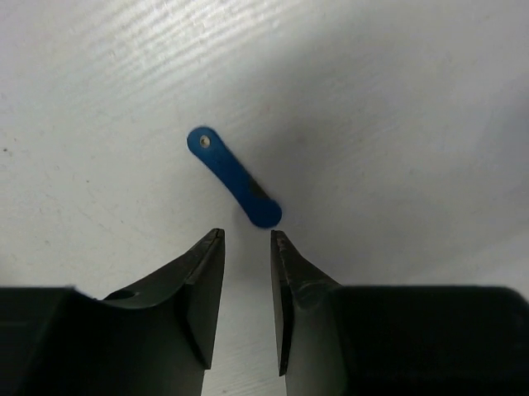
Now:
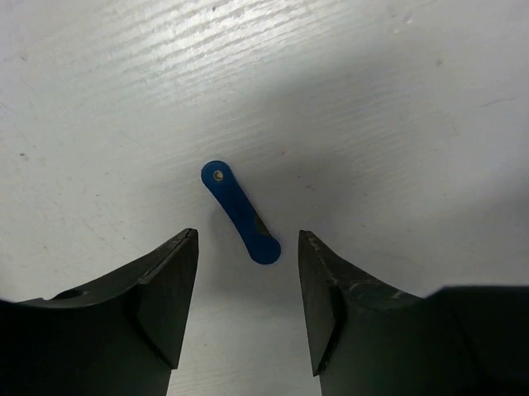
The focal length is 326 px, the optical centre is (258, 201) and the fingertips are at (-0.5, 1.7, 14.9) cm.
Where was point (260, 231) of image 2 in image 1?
[257, 194]
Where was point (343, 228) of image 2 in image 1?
[342, 179]
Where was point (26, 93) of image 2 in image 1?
out of view
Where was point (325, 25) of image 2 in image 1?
out of view
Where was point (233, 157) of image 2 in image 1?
[218, 119]
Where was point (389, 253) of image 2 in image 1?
[394, 200]
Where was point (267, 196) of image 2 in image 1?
[258, 157]
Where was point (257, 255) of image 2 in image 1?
[257, 219]
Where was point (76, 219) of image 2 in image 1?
[71, 208]
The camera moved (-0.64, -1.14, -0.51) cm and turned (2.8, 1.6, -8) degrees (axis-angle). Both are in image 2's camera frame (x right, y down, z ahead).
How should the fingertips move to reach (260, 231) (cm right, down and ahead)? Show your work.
In image 1: (257, 194)
Lens distortion: small
With the camera's turn undone = (257, 194) rotated by (-2.8, -1.6, 8) degrees = (248, 209)
Shift in y = 209 - 231 = -22 px
Pixels from centre = 209 - 201 = 8 px
Depth = (focal length × move down - pixels from centre × move ahead) / shift = (326 × (-1.14) - 8 × (-0.51)) / (-22) = (-371.64 - (-4.08)) / (-22) = -367.56 / (-22) = 16.7 cm
Right of the camera = (x - centre x) × depth / focal length = (260 - 258) × 16.7 / 326 = 0.1 cm
Down from the camera = (y - centre y) × depth / focal length = (231 - 201) × 16.7 / 326 = 1.5 cm
Offset = (right, down, depth) - fingertips = (0.1, 1.5, 16.7) - (-0.5, 1.7, 14.9) = (0.6, -0.2, 1.8) cm
Between the fingers? maybe
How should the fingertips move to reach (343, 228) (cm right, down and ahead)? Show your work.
In image 1: (342, 179)
Lens distortion: small
With the camera's turn undone = (342, 179) rotated by (-2.8, -1.6, 8) degrees = (333, 206)
Shift in y = 206 - 228 = -22 px
Pixels from centre = 206 - 201 = 5 px
Depth = (focal length × move down - pixels from centre × move ahead) / shift = (326 × (-1.14) - 5 × (-0.51)) / (-22) = (-371.64 - (-2.55)) / (-22) = -369.09 / (-22) = 16.8 cm
Right of the camera = (x - centre x) × depth / focal length = (343 - 258) × 16.8 / 326 = 4.4 cm
Down from the camera = (y - centre y) × depth / focal length = (228 - 201) × 16.8 / 326 = 1.4 cm
Offset = (right, down, depth) - fingertips = (4.4, 1.4, 16.8) - (-0.5, 1.7, 14.9) = (4.9, -0.3, 1.9) cm
Between the fingers? maybe
